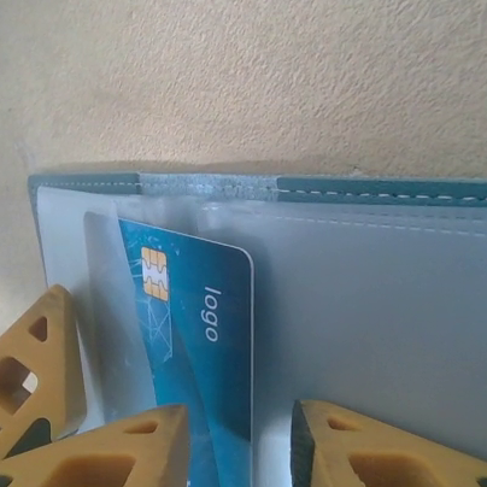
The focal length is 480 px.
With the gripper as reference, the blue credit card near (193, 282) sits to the left.
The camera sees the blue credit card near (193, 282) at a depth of ten centimetres.
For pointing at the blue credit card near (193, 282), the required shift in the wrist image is up.
